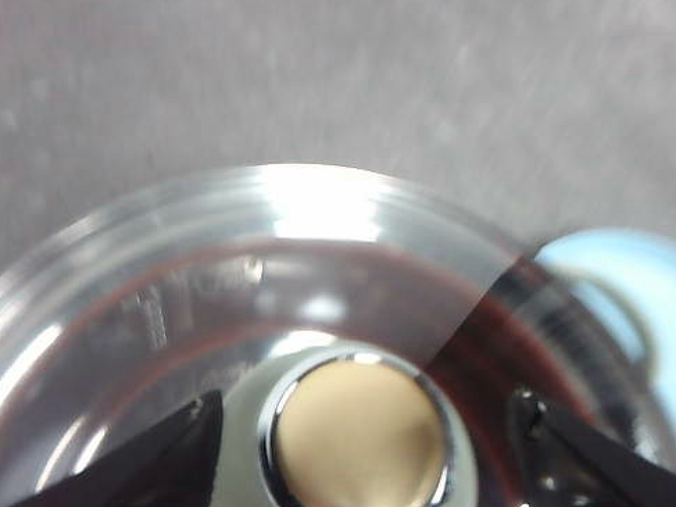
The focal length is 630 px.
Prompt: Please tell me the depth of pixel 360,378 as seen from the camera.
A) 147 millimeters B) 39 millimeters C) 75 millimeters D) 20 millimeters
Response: A) 147 millimeters

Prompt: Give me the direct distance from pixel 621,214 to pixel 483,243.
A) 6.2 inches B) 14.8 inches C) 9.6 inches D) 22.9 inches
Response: C) 9.6 inches

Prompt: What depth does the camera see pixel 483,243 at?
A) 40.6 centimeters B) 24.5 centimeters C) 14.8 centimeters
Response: B) 24.5 centimeters

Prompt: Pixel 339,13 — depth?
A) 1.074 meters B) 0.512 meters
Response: B) 0.512 meters

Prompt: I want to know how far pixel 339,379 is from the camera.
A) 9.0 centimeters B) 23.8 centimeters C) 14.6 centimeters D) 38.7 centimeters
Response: C) 14.6 centimeters

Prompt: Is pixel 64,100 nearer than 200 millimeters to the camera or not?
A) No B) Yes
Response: A) No

